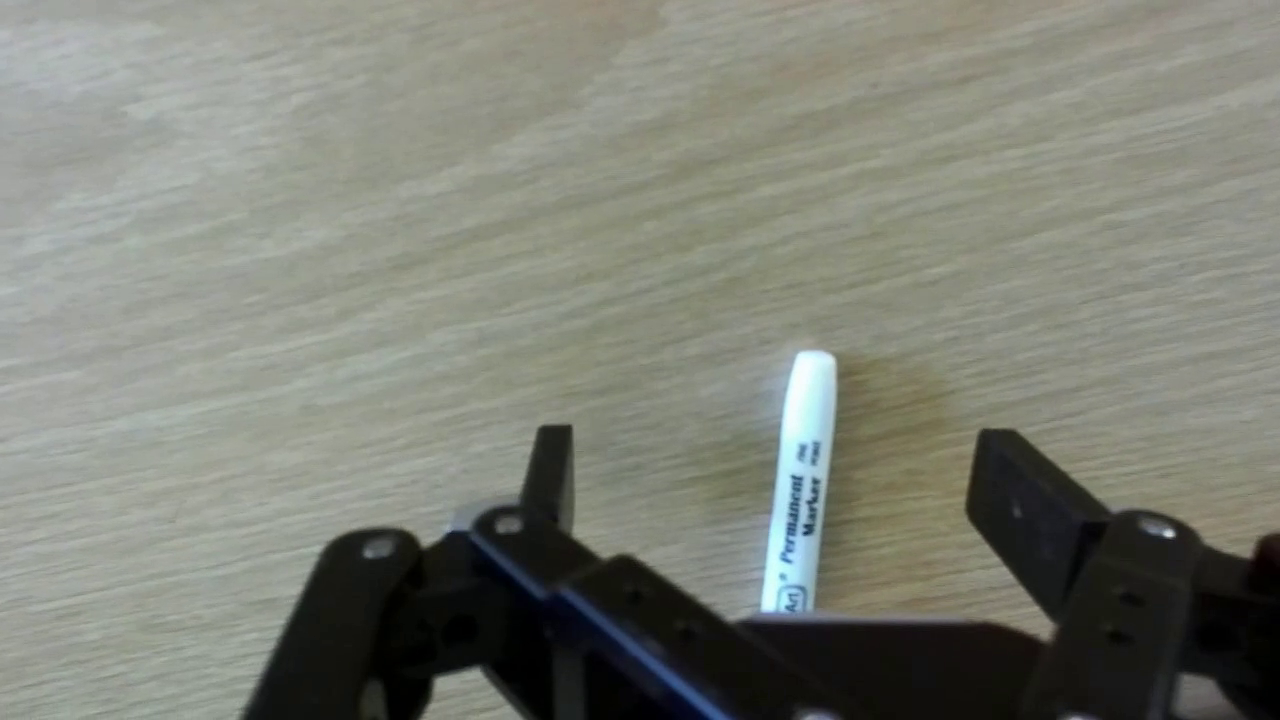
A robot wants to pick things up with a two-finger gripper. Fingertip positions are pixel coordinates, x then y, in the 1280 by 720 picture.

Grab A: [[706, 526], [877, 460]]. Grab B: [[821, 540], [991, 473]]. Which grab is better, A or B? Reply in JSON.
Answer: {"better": "A", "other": "finger_hits_object"}

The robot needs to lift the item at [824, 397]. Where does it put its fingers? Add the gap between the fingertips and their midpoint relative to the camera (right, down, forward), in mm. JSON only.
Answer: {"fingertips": [[722, 478], [861, 478]], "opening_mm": 34, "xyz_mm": [37, 28, 179]}

